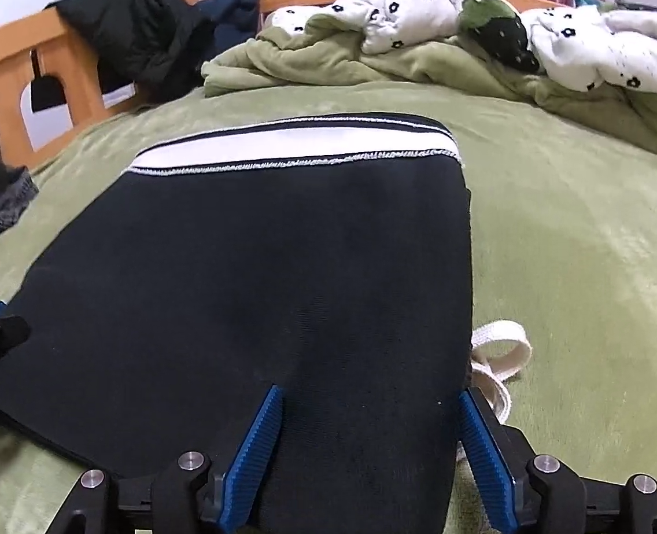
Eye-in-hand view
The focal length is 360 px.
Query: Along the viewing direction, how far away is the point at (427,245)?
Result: ~14.5 centimetres
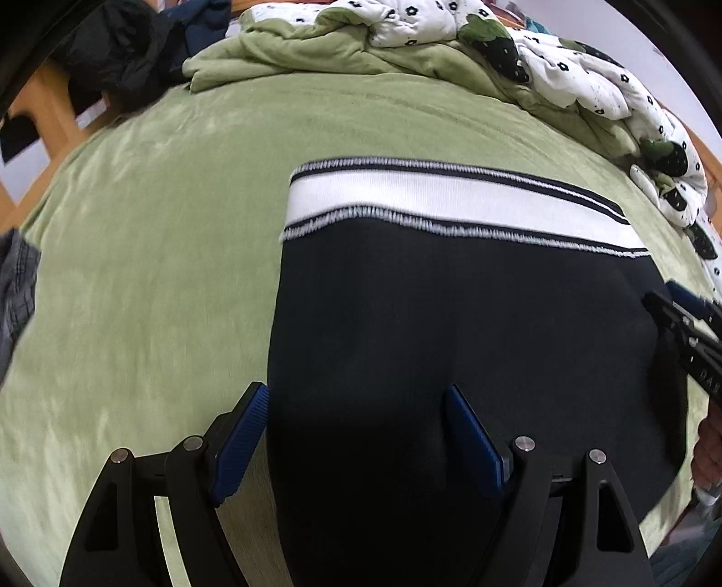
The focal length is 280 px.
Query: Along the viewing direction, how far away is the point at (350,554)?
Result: ~7.6 centimetres
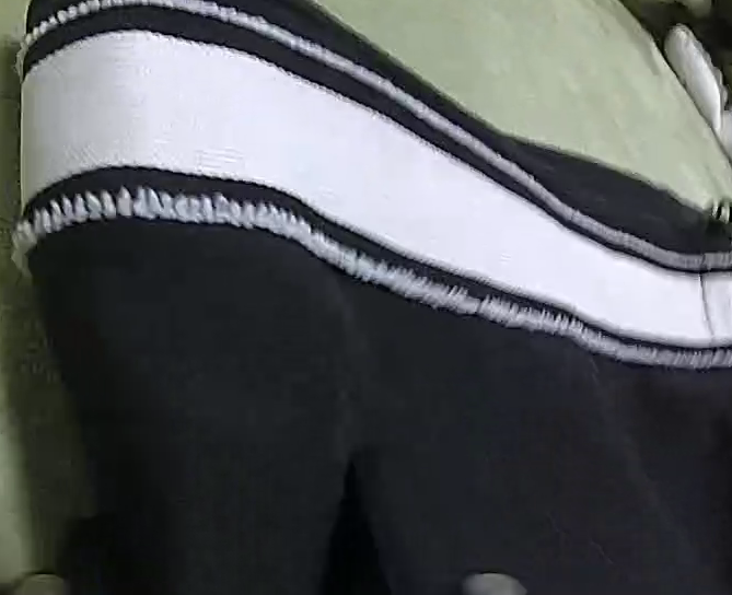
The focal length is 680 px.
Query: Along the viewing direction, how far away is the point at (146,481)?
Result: ~7.3 centimetres
